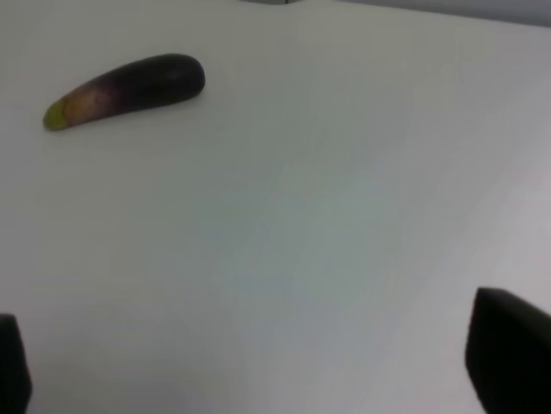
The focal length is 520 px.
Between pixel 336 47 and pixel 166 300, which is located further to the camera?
pixel 336 47

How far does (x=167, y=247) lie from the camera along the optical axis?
29.6cm

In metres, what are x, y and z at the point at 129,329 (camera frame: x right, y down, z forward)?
(-0.073, 0.063, 0.266)

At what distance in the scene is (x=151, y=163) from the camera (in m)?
0.330

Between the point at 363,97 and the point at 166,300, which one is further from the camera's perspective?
the point at 363,97

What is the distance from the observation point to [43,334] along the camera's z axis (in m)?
0.262

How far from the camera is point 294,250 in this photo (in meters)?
0.302

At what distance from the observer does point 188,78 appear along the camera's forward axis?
1.139 ft

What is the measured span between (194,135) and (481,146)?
0.194 m

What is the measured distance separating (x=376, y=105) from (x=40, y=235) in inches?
9.30

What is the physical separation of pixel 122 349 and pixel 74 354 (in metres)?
0.023

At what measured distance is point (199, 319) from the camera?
27.2 cm

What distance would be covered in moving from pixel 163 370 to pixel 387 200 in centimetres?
16.5

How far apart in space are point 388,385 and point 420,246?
0.086m

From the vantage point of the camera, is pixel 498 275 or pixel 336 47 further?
pixel 336 47

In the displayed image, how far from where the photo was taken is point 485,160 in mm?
350

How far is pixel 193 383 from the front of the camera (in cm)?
25.2

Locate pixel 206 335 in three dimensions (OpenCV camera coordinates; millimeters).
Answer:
(-35, 67, 267)

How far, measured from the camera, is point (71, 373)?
25.2cm

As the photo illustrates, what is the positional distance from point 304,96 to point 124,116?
0.414ft

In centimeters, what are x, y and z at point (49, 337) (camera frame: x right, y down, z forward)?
(-11.1, 6.6, 26.1)
